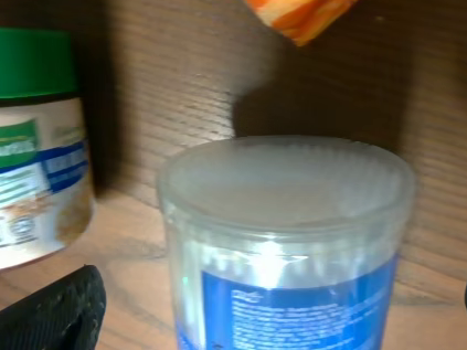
How far forward is the jar at pixel x=11, y=194, measured from the fingertips along where the gripper points?
(1) 0.5 cm
(2) 3.4 cm
(3) 1.8 cm
(4) 0.9 cm
Answer: (2)
Can you confirm the jaws are lined up with the jar at pixel x=11, y=194 to within 4.3 cm?
(1) Yes
(2) No
Answer: (2)
Side offset from my fingertips to the white round container at pixel x=288, y=305? Give it in cm.
Answer: 0.3 cm to the right
What vertical jog, in the gripper's frame, puts the fingertips in line with the white round container at pixel x=288, y=305? Give it in cm.
Answer: 0.2 cm down
